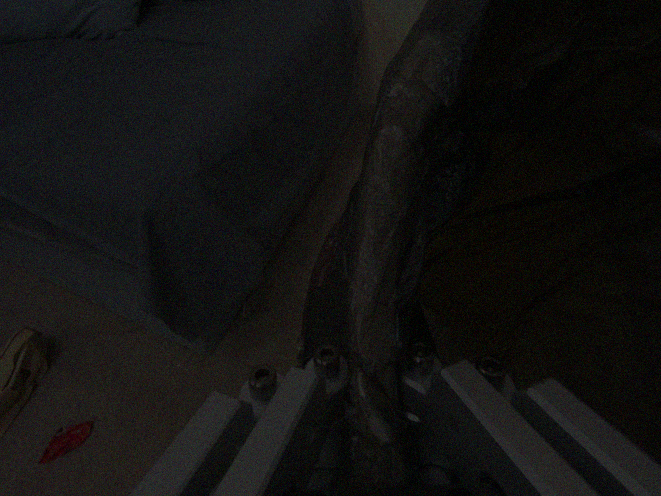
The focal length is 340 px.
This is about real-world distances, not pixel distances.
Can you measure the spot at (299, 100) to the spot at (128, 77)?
about 30.7cm
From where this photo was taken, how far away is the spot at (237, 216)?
about 48.2cm
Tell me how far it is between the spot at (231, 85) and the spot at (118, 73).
about 27.1cm
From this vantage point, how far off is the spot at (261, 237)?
about 54.0cm
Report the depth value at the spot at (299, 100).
about 59.7cm
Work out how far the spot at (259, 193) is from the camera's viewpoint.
about 52.4cm
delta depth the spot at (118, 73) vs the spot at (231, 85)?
about 10.8cm
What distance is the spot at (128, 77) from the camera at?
about 59.3cm
